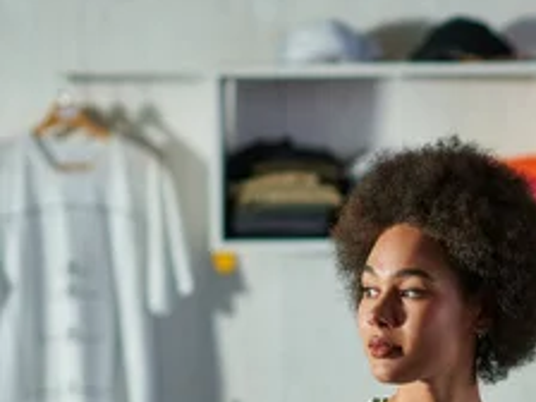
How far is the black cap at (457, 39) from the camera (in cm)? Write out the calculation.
Edge pixels: (410, 55), (516, 55)
Real span ≈ 28.5 cm
Apparent span = 516 − 410 = 106 px
Focal length ≈ 2040 px
Depth = focal length × real span ÷ apparent span = 2040 × 28.5 ÷ 106 = 548.5 cm
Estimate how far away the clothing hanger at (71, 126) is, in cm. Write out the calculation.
Edge pixels: (100, 110), (53, 168)
Real span ≈ 20.8 cm
Apparent span = √((100 − 53)² + (168 − 110)²) = 75 px
Depth = focal length × real span ÷ apparent span = 2040 × 20.8 ÷ 75 = 565.8 cm
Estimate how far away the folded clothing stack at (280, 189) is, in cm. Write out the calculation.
Edge pixels: (223, 184), (351, 184)
Real span ≈ 34.5 cm
Apparent span = 351 − 223 = 128 px
Depth = focal length × real span ÷ apparent span = 2040 × 34.5 ÷ 128 = 549.8 cm
